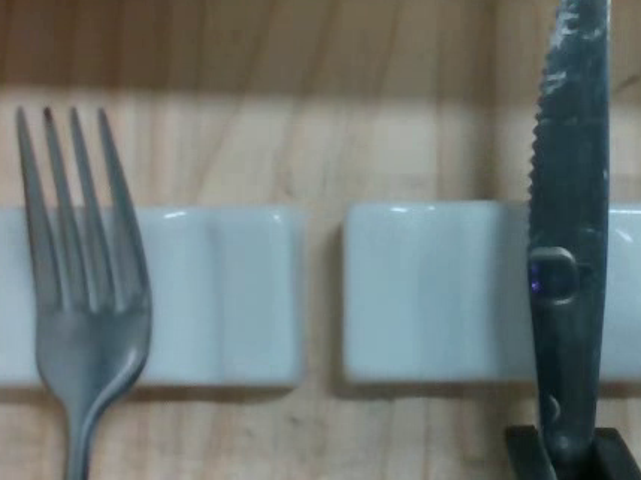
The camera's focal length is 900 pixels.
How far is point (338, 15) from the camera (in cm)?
23.2
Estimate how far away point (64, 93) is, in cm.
22.9
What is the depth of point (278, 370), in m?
0.22
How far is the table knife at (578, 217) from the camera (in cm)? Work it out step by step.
Actual size ≈ 1.5 cm
Endpoints: (528, 216), (608, 218)
Size in pixels = √((608 − 528)² + (218 − 216)²) = 80 px
Depth = focal length × actual size ÷ size in pixels = 900 × 1.5 ÷ 80 = 16.9 cm
